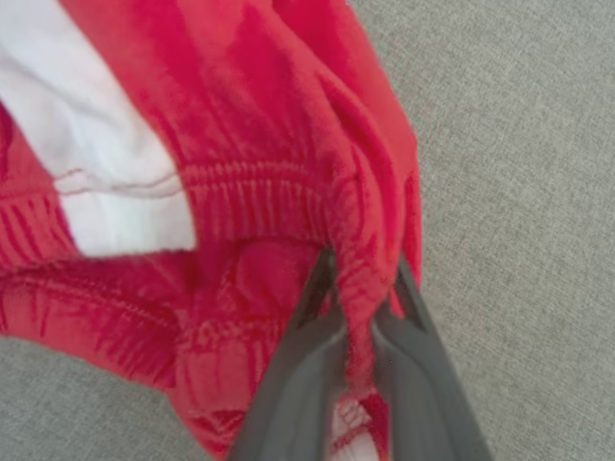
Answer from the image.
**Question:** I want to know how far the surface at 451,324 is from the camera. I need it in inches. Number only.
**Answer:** 5.9

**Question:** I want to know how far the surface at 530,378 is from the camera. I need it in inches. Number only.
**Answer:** 6.0

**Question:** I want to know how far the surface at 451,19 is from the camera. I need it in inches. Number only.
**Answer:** 6.8

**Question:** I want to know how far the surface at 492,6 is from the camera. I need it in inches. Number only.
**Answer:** 7.1

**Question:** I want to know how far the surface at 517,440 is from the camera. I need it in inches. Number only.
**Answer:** 5.8

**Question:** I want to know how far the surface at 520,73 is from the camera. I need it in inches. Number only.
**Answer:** 6.9

